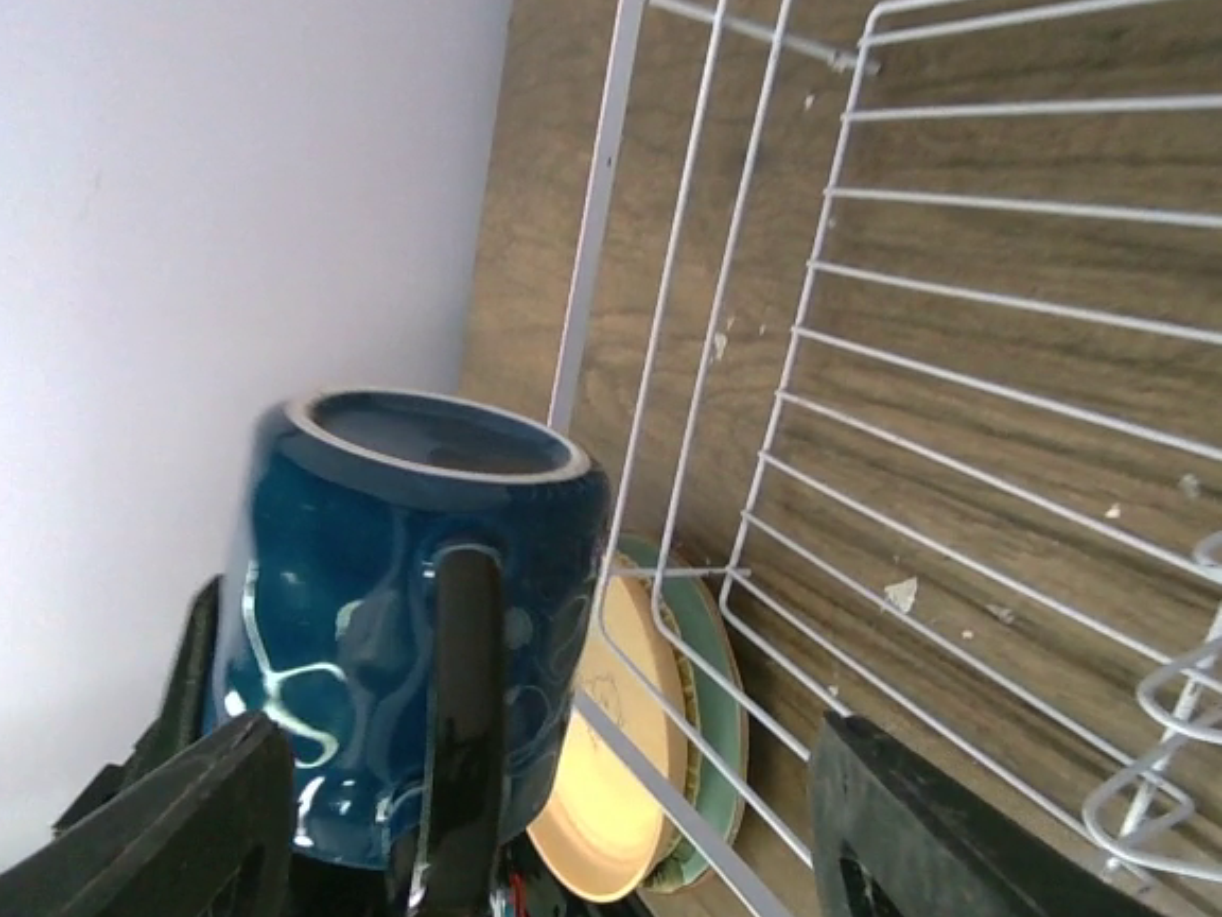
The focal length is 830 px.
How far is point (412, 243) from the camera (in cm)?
76.5
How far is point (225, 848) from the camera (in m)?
0.068
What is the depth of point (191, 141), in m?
0.660
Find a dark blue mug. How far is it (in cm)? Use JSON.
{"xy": [408, 580], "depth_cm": 15.6}
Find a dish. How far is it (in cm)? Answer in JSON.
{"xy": [601, 833], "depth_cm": 46.3}
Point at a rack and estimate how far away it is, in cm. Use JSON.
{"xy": [1125, 824], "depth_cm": 25.6}
